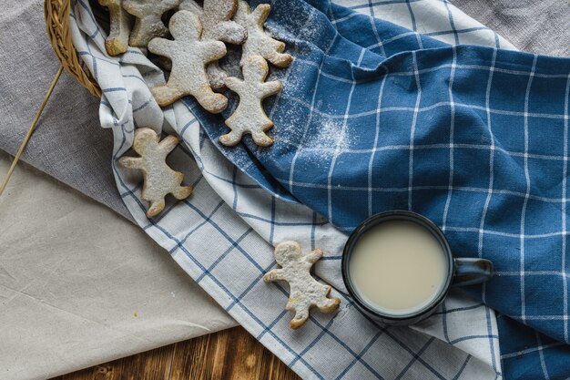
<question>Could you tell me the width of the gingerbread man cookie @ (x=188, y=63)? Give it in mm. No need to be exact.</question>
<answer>66 millimeters</answer>
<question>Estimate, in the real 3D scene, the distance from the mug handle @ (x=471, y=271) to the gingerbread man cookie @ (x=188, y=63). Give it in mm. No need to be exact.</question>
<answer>281 millimeters</answer>
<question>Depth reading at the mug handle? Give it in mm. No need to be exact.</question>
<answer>860 millimeters</answer>
